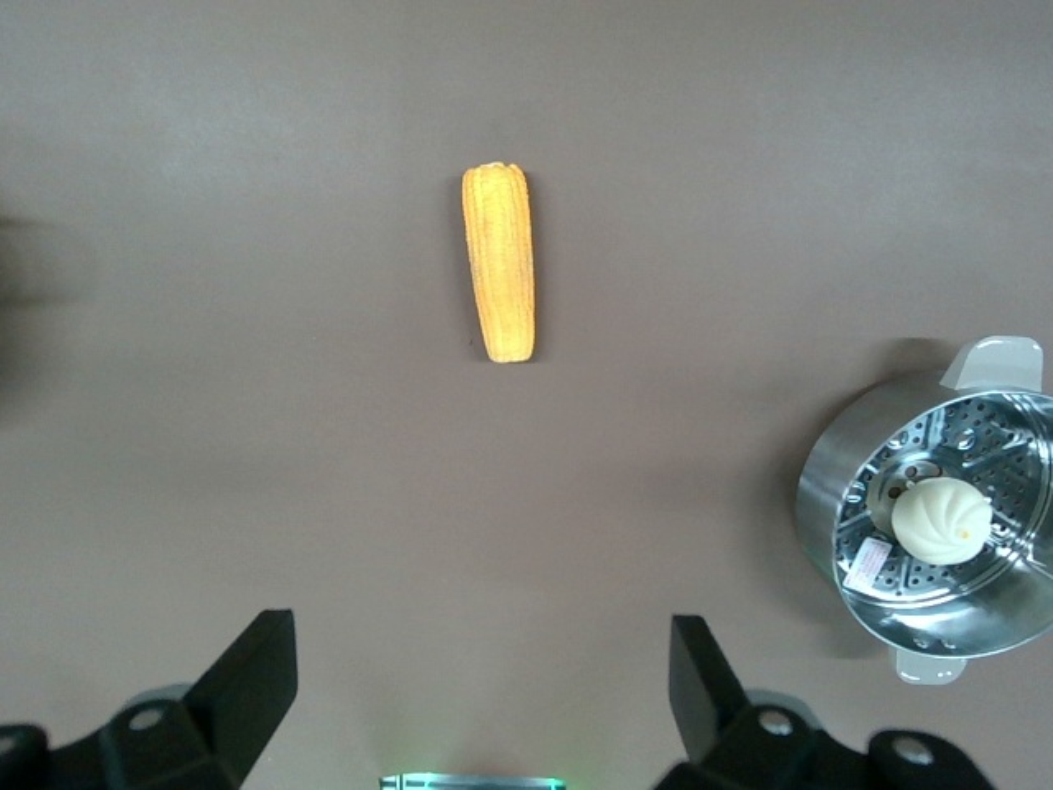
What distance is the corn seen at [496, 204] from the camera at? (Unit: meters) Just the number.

0.476

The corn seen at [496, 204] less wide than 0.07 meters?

Yes.

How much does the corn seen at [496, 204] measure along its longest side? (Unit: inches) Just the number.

6.0

